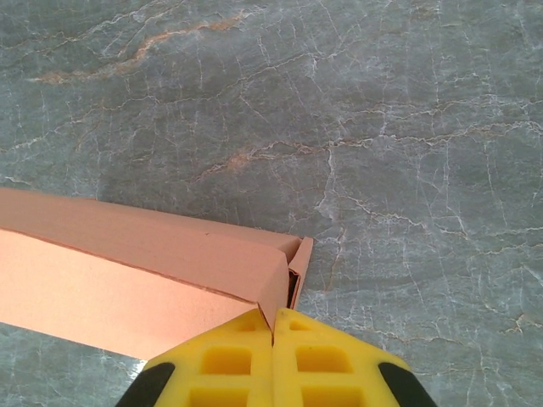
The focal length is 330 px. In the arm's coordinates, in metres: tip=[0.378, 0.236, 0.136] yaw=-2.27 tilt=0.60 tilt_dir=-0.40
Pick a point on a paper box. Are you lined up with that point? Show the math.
Paper box: at (127, 280)
Where the gripper would land, going straight down: (312, 277)
Offset right in the picture ≈ -0.048 m
Offset up in the picture ≈ 0.011 m
Picture right, in the arm's axes = (cos(yaw), sin(yaw)) = (cos(-2.27), sin(-2.27)) = (-0.644, -0.765)
Picture up, in the arm's axes = (-sin(yaw), cos(yaw)) = (0.765, -0.644)
Move = offset right * picture right + offset up * picture up = -0.048 * (-0.644, -0.765) + 0.011 * (0.765, -0.644) = (0.039, 0.030) m
Goal = tip + move = (0.378, 0.236) + (0.039, 0.030) = (0.417, 0.266) m
Length of the move = sqrt(0.039^2 + 0.030^2) = 0.049 m
Lined up (within 0.02 m)? 0.049 >= 0.02, so no
